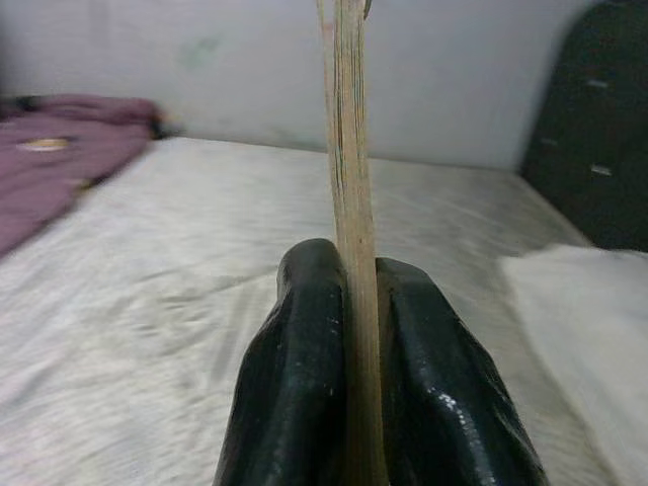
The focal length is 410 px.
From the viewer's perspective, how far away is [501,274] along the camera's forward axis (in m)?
0.856

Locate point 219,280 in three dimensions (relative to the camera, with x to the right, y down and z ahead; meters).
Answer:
(-0.195, 0.073, 0.749)

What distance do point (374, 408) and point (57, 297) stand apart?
0.749 meters

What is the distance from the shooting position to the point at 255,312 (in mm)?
686

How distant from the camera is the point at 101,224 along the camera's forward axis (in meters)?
0.883

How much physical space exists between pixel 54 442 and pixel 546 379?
0.659 m

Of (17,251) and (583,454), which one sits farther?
(17,251)

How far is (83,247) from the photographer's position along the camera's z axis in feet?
2.634

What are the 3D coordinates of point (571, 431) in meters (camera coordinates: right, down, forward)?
(0.325, 0.253, 0.542)

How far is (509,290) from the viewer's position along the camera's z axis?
0.761 m

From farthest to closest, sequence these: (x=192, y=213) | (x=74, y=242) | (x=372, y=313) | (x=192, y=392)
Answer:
1. (x=192, y=213)
2. (x=74, y=242)
3. (x=192, y=392)
4. (x=372, y=313)

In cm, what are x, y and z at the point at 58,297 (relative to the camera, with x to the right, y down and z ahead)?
(-43.8, 9.2, 67.1)

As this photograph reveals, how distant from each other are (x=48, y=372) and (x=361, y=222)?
24.29 inches

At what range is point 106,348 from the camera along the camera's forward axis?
1.926 ft

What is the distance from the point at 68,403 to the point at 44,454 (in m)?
0.065

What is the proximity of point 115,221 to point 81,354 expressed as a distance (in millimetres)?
398

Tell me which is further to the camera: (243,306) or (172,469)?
(243,306)

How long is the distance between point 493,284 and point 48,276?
2.728ft

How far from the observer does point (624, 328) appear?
0.541 meters

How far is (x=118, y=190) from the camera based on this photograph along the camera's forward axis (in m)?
1.024

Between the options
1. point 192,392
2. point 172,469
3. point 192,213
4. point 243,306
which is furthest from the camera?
point 192,213

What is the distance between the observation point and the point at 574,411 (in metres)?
0.562

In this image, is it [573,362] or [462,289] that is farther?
[462,289]
